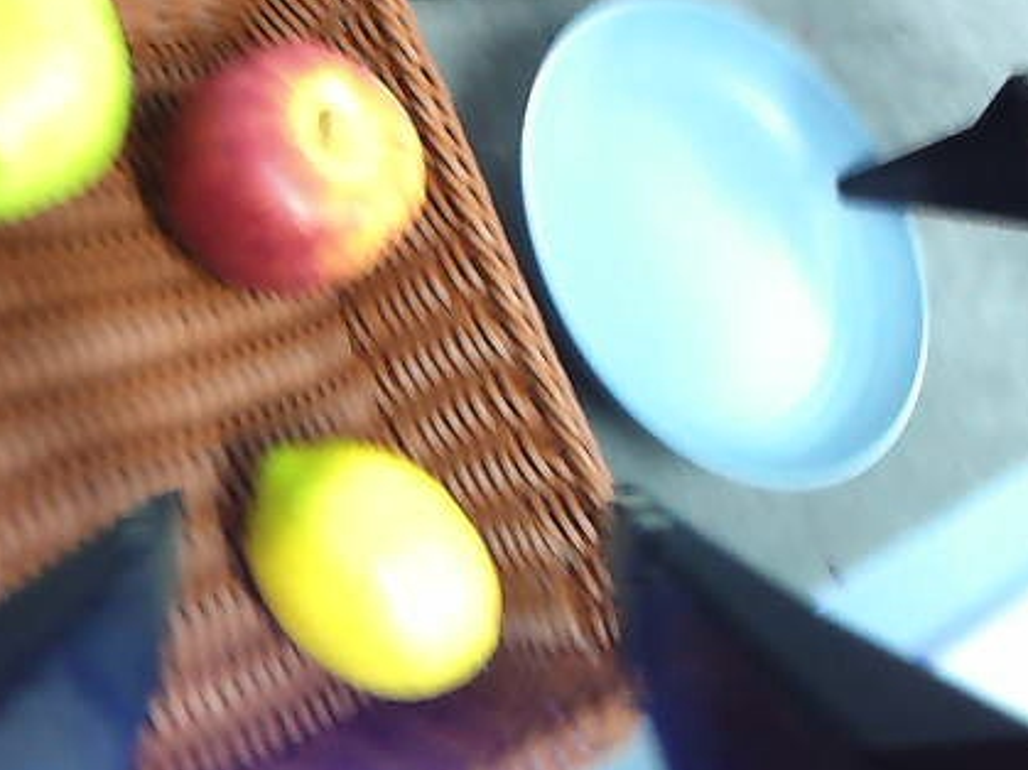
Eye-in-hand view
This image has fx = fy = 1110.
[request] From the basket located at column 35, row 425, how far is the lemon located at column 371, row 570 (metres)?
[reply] I'd say 0.104m.
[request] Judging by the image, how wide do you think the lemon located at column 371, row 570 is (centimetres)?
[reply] Looks like 8.1cm.
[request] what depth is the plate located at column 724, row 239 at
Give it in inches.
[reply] I'd estimate 19.8in.
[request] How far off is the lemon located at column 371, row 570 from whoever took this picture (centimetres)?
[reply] 28.5cm or so.
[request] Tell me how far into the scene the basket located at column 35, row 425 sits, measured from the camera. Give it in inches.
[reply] It's roughly 12.3in from the lens.
